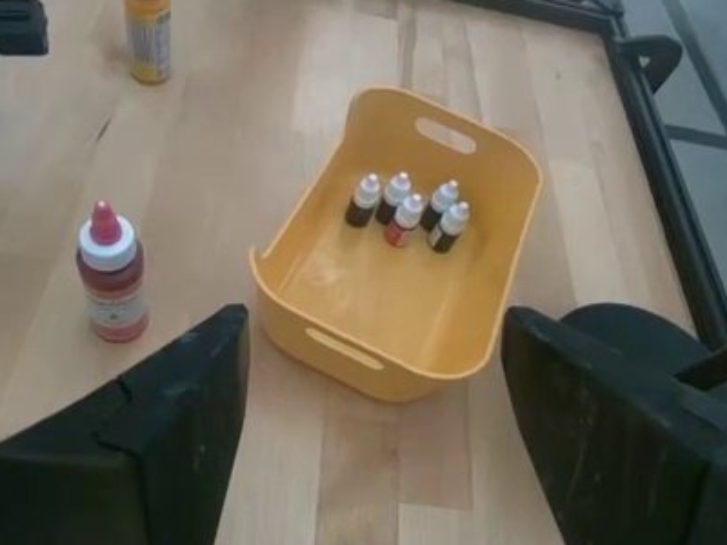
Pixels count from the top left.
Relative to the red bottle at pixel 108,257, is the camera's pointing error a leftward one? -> no
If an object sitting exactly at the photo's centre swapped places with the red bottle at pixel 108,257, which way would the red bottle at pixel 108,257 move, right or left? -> right
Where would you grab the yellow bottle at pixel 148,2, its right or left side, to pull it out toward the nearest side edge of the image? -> left
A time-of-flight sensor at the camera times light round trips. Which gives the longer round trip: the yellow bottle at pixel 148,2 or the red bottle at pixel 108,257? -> the yellow bottle
